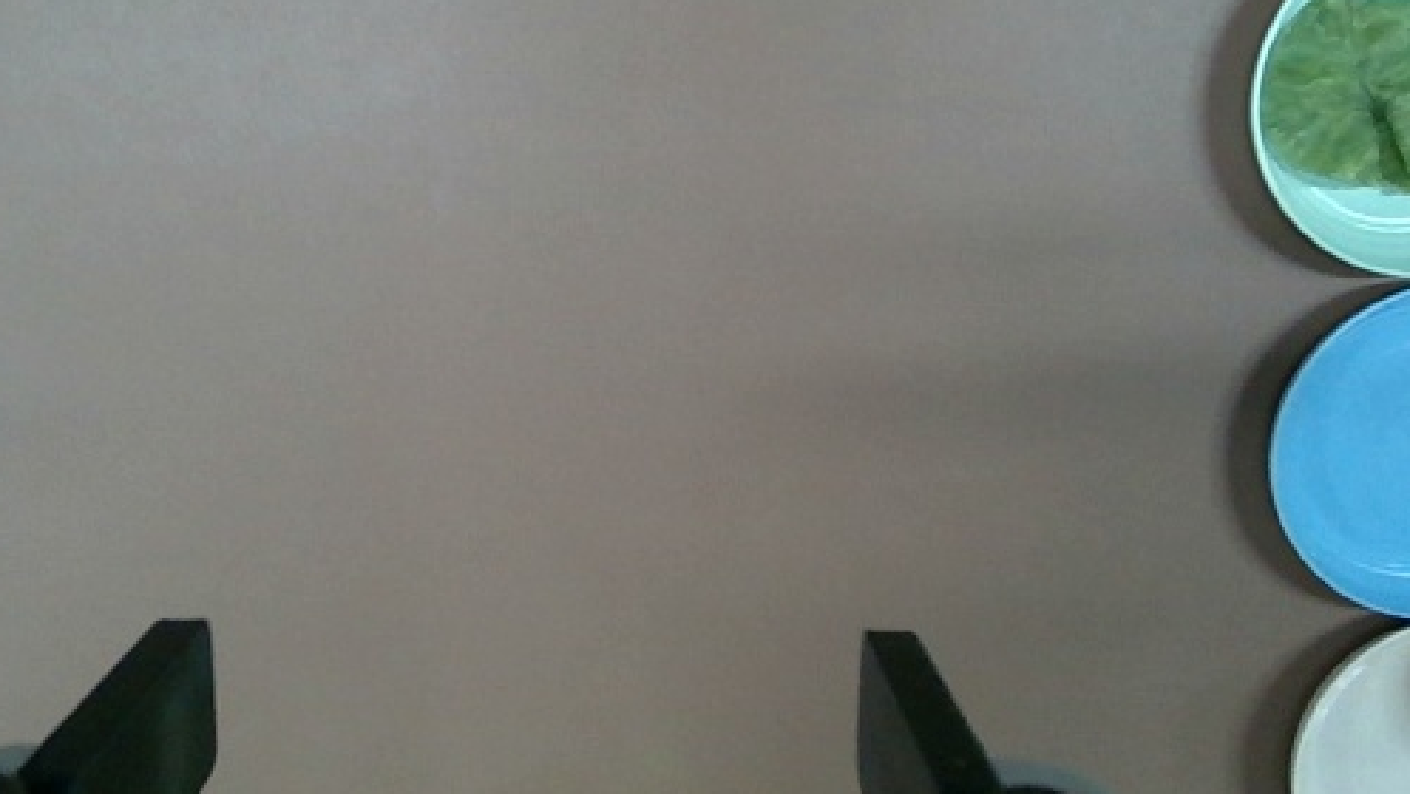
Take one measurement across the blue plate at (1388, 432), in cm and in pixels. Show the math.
True size ≈ 18.7 cm
Edges: (1388, 299), (1388, 613)
Size in pixels = 613 - 299 = 314 px
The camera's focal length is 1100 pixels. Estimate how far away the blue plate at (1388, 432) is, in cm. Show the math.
Distance from the camera = focal length * true size / size in pixels = 1100 * 18.7 / 314 = 65.5 cm
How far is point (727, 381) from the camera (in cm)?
64.4
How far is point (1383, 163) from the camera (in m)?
0.604
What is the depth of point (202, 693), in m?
0.148
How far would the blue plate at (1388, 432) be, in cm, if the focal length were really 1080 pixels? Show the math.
Distance from the camera = focal length * true size / size in pixels = 1080 * 18.7 / 314 = 64.3 cm
